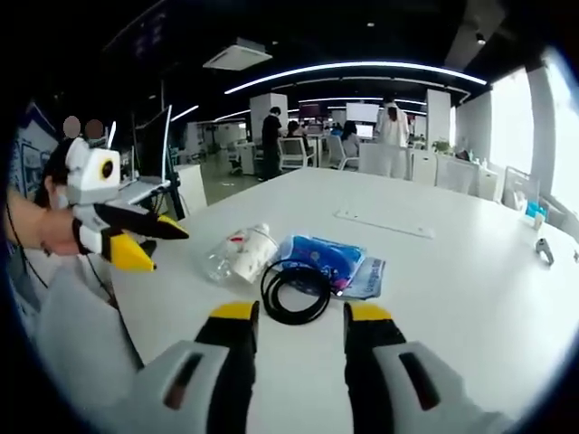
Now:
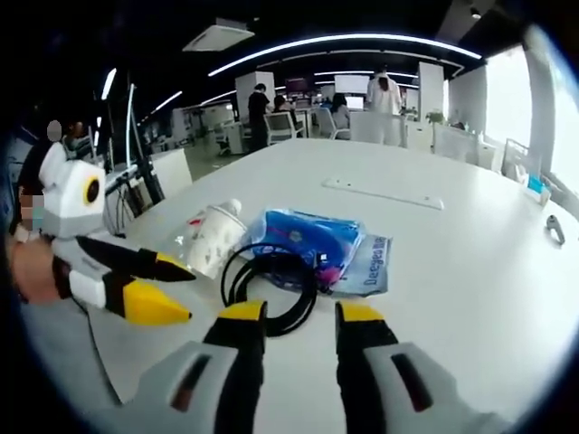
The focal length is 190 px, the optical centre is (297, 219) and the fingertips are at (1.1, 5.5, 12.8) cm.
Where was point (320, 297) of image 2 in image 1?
[333, 298]
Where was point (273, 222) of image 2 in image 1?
[299, 245]
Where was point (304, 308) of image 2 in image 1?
[321, 305]
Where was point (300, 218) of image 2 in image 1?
[319, 242]
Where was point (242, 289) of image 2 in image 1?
[274, 292]
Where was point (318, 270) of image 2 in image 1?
[332, 280]
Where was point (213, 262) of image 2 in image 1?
[254, 271]
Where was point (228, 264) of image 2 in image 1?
[265, 273]
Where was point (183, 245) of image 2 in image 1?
[226, 256]
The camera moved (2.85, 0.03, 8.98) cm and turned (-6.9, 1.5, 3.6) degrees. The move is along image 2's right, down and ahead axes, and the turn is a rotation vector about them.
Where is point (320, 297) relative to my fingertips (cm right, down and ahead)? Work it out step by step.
Same point in image 1: (333, 298)
Lens distortion: too large to triangulate
Depth by eye ~ 20.6 cm
Right of the camera ~ 2.7 cm
Down from the camera ~ 9.0 cm
From the fingertips = (right, down, depth) - fingertips = (2.7, 9.0, 20.6) - (1.1, 5.5, 12.8) = (1.6, 3.5, 7.8) cm
Between the fingers? no
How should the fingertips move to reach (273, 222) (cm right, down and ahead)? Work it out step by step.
Same point in image 1: (299, 245)
Lens distortion: small
Without the rotation = (299, 245) rotated by (6.9, -1.5, -3.6) degrees = (295, 222)
Parallax in x = 295 - 273 = 22 px
Pixels from centre = 295 - 297 = -2 px
Depth = (focal length * move right - pixels from centre * move ahead) / parallax = (190 * 2.85 - (-2) * 8.98) / 22 = (541.5 - (-17.96)) / 22 = 559.46 / 22 = 25.4 cm
Right of the camera = (x - centre x) * depth / focal length = (273 - 297) * 25.4 / 190 = -3.2 cm
Down from the camera = (y - centre y) * depth / focal length = (222 - 219) * 25.4 / 190 = 0.4 cm
From the fingertips = (right, down, depth) - fingertips = (-3.2, 0.4, 25.4) - (1.1, 5.5, 12.8) = (-4.3, -5.1, 12.6) cm
Between the fingers? no
